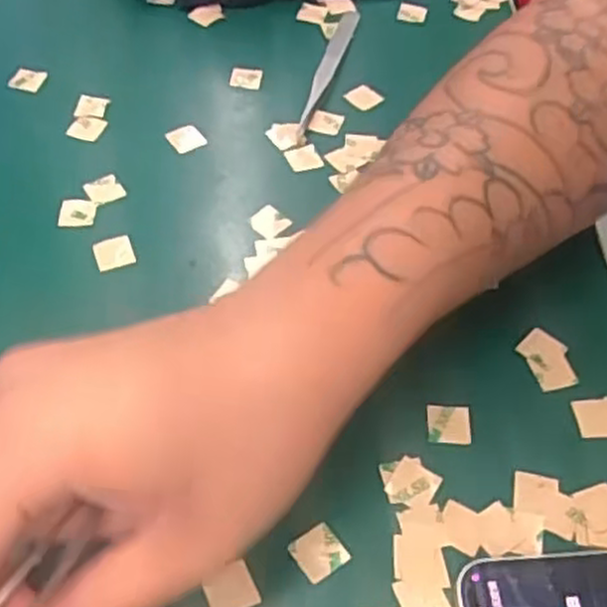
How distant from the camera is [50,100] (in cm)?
38.2

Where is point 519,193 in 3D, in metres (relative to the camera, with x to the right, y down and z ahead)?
(0.074, -0.038, 0.264)

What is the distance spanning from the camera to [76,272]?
0.315 metres

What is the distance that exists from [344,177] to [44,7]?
20.9 centimetres

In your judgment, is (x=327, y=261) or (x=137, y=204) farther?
(x=137, y=204)

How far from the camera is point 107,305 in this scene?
30.7 cm

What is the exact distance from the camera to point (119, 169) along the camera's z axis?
35.1 cm

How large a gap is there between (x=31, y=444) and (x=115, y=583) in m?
0.049

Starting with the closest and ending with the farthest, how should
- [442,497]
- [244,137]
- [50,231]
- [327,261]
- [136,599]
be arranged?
[136,599] < [327,261] < [442,497] < [50,231] < [244,137]

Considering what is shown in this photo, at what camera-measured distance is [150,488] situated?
18.9 centimetres

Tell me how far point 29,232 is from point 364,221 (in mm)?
161

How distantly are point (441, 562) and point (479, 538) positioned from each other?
0.052 ft

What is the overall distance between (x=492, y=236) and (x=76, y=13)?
0.290m

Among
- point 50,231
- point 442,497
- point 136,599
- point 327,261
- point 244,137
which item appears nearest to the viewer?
point 136,599

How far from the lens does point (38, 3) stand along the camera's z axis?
42.9 cm

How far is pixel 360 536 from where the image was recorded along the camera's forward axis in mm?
255

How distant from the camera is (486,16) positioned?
44.2 cm

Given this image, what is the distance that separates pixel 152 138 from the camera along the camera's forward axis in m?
0.369

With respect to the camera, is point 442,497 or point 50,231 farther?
point 50,231

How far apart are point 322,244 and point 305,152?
0.136 metres

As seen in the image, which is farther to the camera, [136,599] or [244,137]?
[244,137]

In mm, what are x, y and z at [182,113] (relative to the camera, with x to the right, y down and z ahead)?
(-60, -93, 378)

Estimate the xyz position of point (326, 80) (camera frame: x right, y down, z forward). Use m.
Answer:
(0.011, -0.113, 0.393)
